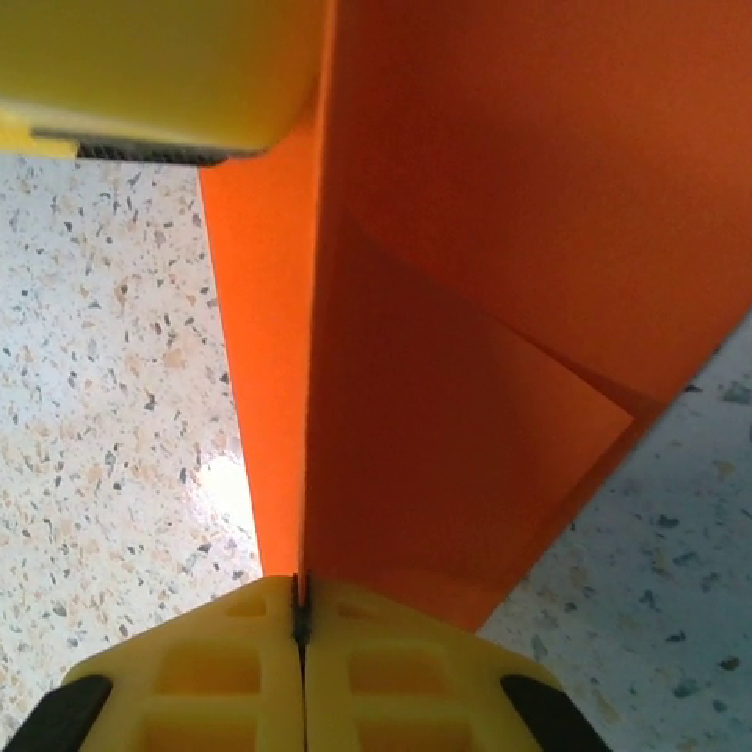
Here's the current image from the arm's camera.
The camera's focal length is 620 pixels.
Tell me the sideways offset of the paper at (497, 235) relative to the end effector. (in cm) right 3.0
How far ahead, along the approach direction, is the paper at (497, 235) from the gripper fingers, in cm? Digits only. 2.6
